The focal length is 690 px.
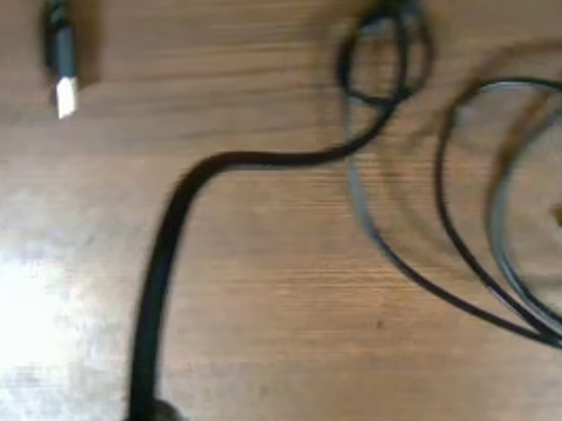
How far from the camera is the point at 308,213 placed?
0.842 ft

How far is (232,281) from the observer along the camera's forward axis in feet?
0.905

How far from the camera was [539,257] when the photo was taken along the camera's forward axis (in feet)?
0.825

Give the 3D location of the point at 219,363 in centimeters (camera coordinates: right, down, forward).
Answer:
(-2.4, 6.4, 29.8)

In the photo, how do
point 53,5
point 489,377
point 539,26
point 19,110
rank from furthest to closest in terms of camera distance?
point 489,377
point 19,110
point 53,5
point 539,26

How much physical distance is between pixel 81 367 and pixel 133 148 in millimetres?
108

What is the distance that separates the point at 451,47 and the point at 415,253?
8.1 cm

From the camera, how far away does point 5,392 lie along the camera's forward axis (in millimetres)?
321

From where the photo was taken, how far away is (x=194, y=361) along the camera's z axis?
0.299 metres

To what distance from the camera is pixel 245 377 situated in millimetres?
300

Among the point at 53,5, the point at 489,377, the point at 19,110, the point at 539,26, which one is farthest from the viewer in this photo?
the point at 489,377

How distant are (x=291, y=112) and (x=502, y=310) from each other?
116 millimetres

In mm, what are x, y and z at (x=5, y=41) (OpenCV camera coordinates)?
(-87, -55, 241)

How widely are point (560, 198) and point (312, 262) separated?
0.097m

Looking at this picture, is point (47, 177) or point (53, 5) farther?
point (47, 177)

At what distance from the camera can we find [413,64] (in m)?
0.223

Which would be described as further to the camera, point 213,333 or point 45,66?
point 213,333

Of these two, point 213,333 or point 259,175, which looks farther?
point 213,333

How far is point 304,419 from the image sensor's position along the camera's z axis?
1.012 feet

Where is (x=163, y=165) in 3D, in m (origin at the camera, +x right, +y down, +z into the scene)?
(-0.040, -0.016, 0.255)

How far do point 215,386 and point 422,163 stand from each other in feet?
0.449

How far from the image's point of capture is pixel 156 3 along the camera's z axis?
22.7 cm

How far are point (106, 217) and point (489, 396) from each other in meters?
0.174
